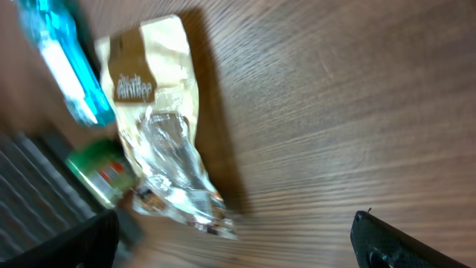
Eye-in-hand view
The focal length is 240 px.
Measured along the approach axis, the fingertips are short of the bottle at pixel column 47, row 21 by 19.5 centimetres.
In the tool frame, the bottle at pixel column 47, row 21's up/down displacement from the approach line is 7.3 centimetres up.
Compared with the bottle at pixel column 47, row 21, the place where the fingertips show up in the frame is lower.
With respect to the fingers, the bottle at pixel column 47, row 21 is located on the left.
